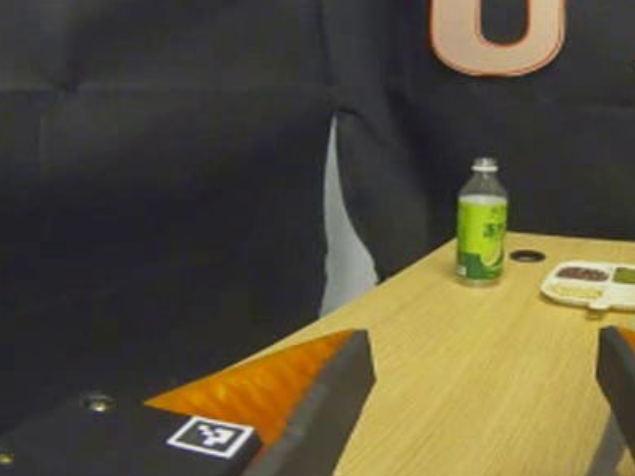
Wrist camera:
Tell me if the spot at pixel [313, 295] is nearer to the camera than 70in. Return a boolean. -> True
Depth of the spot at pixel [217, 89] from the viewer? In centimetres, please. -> Approx. 97.5cm
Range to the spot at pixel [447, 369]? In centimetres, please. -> Approx. 46.4cm
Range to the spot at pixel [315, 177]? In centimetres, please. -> Approx. 123.8cm
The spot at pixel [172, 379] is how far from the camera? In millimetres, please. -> Approx. 1023mm
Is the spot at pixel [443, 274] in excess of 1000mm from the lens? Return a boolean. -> False
